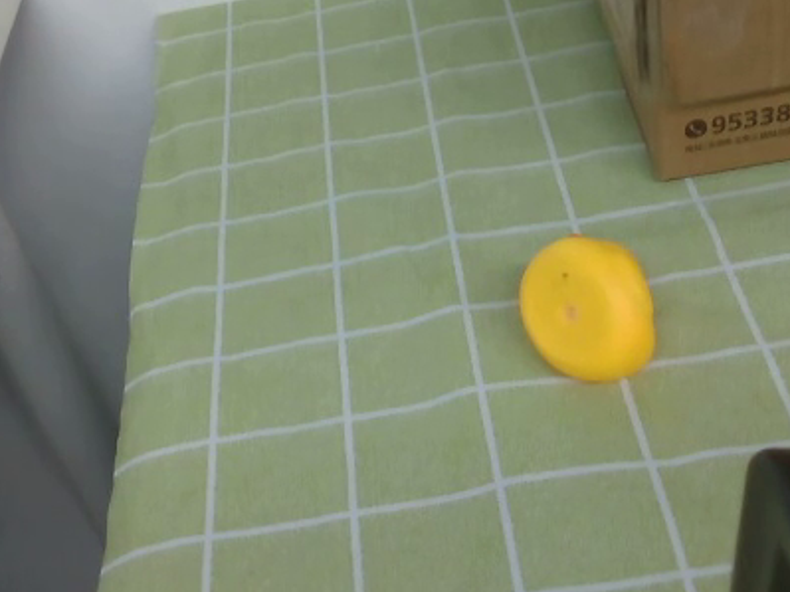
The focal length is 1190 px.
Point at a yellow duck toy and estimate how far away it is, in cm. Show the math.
Pixel: (587, 309)
Edges: (588, 238), (588, 381)
Span in pixels = 381 - 238 = 143 px
Physical span ≈ 5.0 cm
Depth = focal length × physical span / span in pixels = 1190 × 5.0 / 143 = 41.6 cm
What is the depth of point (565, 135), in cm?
54.0
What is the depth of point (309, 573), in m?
0.385
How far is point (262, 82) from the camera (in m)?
0.628
